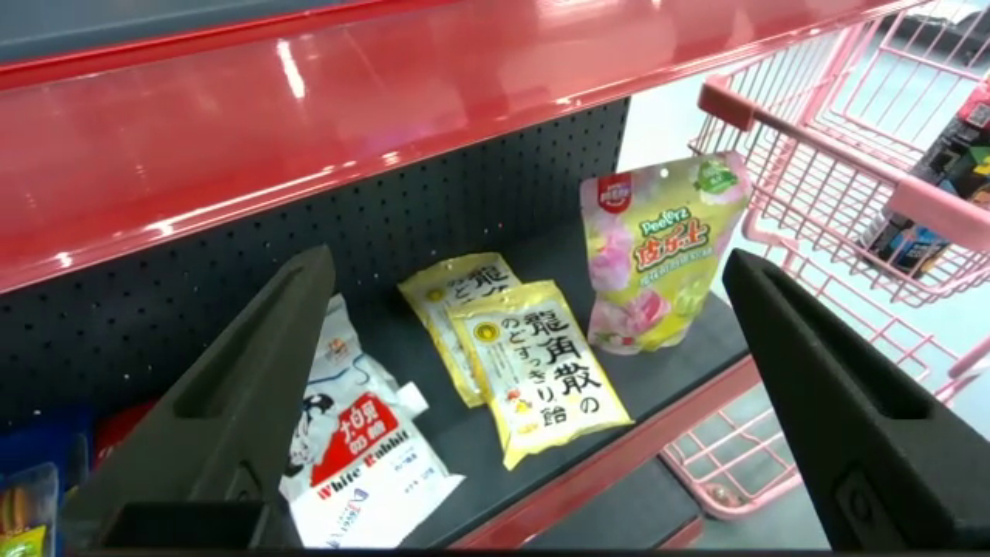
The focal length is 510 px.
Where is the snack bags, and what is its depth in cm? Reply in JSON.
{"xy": [534, 364], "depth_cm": 51.8}
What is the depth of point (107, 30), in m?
0.11
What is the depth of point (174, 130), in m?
0.12
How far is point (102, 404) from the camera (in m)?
0.51
